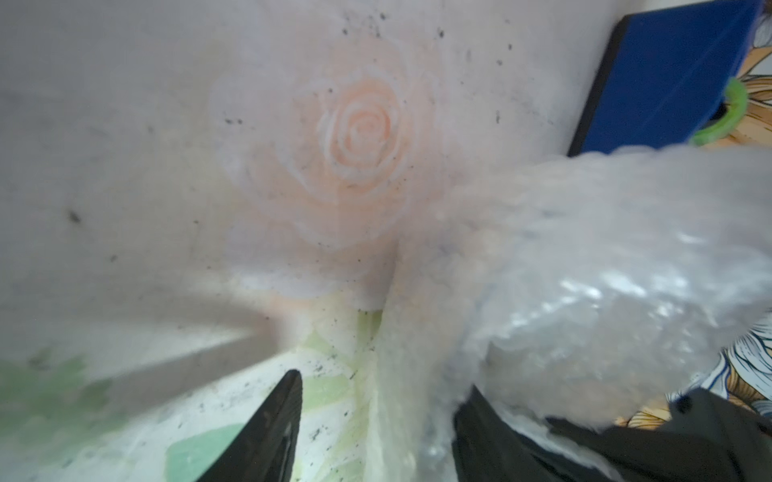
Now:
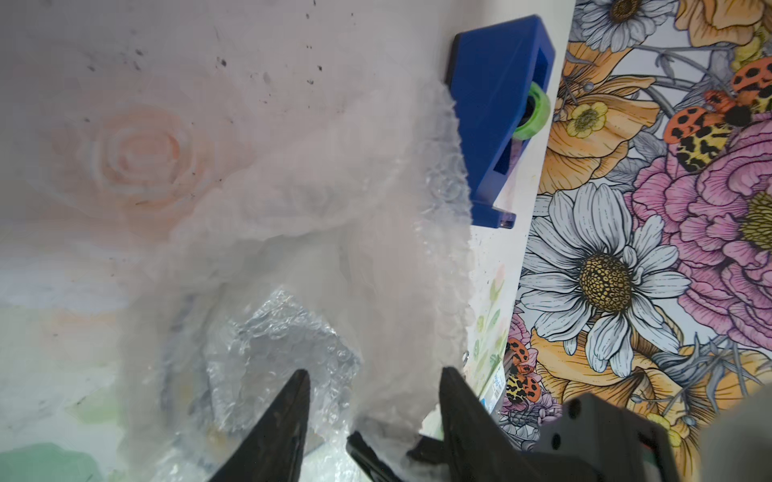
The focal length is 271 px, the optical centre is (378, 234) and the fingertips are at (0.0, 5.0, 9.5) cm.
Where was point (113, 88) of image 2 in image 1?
[356, 56]
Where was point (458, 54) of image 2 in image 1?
[622, 41]
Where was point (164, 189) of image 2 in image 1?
[370, 172]
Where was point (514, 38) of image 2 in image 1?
[727, 11]
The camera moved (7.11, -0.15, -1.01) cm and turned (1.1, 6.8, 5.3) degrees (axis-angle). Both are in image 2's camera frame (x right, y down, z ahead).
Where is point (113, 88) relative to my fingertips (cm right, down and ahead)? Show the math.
Match in image 1: (356, 56)
Lens distortion: small
With the camera's turn undone = (356, 56) rotated by (-1.1, -6.8, -5.3) degrees = (307, 64)
Parallax in x = 307 − 113 = 194 px
Pixels from centre = 307 − 378 = -71 px
Depth = (focal length × move right − pixels from centre × move ahead) ÷ parallax = (271 × 7.11 − (-71) × (-1.01)) ÷ 194 = (1926.81 − 71.71) ÷ 194 = 1855.1 ÷ 194 = 9.6 cm
Right of the camera ≈ -9.4 cm
Down from the camera ≈ -4.9 cm
From the fingertips = (right, down, depth) − fingertips = (-9.4, -4.9, 9.6) − (0.0, 5.0, 9.5) = (-9.4, -9.9, 0.1) cm
Between the fingers? no
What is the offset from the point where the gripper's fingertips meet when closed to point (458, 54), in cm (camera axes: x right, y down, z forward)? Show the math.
Match in image 1: (622, 41)
Lens distortion: small
With the camera's turn undone = (622, 41) rotated by (-1.1, -6.8, -5.3) degrees = (551, 47)
Parallax in x = 551 − 458 = 93 px
Pixels from centre = 551 − 378 = 173 px
Depth = (focal length × move right − pixels from centre × move ahead) ÷ parallax = (271 × 7.11 − 173 × (-1.01)) ÷ 93 = (1926.81 − (-174.73)) ÷ 93 = 2101.54 ÷ 93 = 22.6 cm
Right of the camera ≈ 6.7 cm
Down from the camera ≈ -14.1 cm
From the fingertips = (right, down, depth) − fingertips = (6.7, -14.1, 22.6) − (0.0, 5.0, 9.5) = (6.7, -19.1, 13.1) cm
Between the fingers? no
